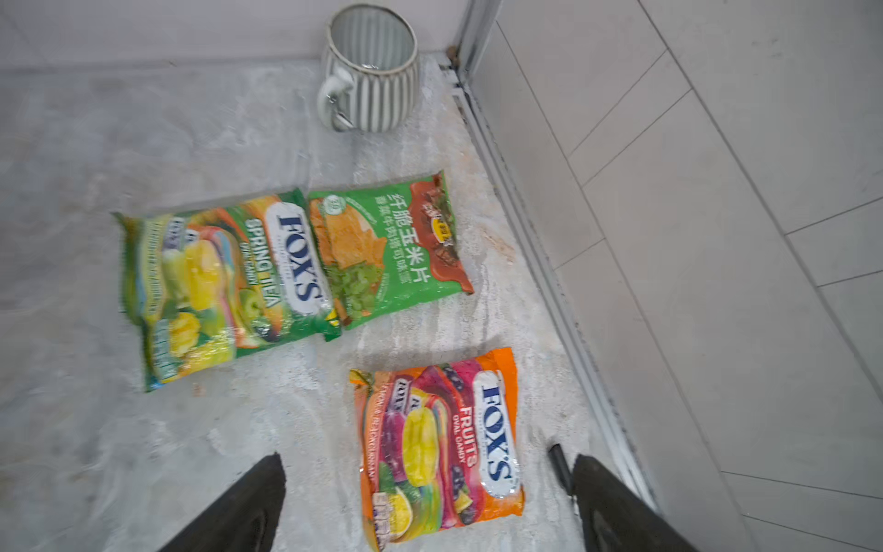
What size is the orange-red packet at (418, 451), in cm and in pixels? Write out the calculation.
True size ≈ 12.8 cm
Edge pixels: (361, 460), (514, 437)
Apparent size = √((514 - 361)² + (460 - 437)²) = 155 px
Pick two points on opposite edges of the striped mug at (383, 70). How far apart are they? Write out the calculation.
True size ≈ 9.0 cm
Edge pixels: (323, 63), (418, 75)
Apparent size = √((418 - 323)² + (75 - 63)²) = 96 px
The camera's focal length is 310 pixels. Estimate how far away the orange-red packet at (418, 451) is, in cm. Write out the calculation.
Distance from the camera = focal length · true size / apparent size = 310 · 12.8 / 155 = 25.6 cm
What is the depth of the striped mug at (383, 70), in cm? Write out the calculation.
Distance from the camera = focal length · true size / apparent size = 310 · 9.0 / 96 = 29.1 cm
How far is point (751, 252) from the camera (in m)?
0.23
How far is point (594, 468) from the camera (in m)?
0.08
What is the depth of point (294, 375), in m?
0.27
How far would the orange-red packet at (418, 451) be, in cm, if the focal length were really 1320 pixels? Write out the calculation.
Distance from the camera = focal length · true size / apparent size = 1320 · 12.8 / 155 = 109.0 cm
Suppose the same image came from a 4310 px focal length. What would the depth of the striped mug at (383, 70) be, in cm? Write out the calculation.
Distance from the camera = focal length · true size / apparent size = 4310 · 9.0 / 96 = 404.1 cm
